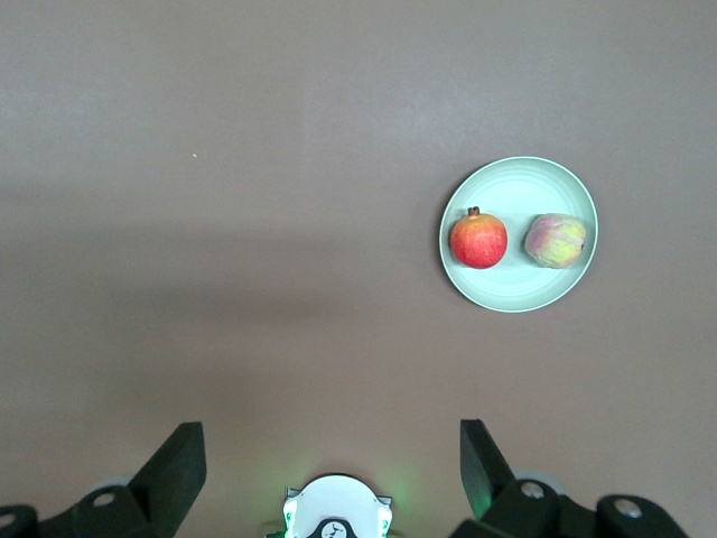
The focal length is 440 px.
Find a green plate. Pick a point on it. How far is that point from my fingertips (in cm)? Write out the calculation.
Where the fingertips would meet: at (332, 428), depth ≈ 16.4 cm
Green plate: at (517, 189), depth ≈ 61.9 cm
Ahead = object depth − fingertip depth = 61.9 − 16.4 = 45.5 cm
Right of the fingertips ≈ 23.4 cm
Down from the fingertips ≈ -17.5 cm
Total distance = √(ahead² + right² + down²) = √(45.5² + 23.4² + (-17.5)²) = 54.1 cm
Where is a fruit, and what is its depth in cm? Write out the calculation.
Position in the image: (478, 235)
Edges: (453, 226), (504, 253)
Span in pixels = √((504 − 453)² + (253 − 226)²) = 58 px
Actual span ≈ 7.6 cm
Distance from the camera = focal length × actual span ÷ span in pixels = 440 × 7.6 ÷ 58 = 57.7 cm
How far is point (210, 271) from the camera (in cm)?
66.6
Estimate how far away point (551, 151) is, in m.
0.61
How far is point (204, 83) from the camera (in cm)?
60.2
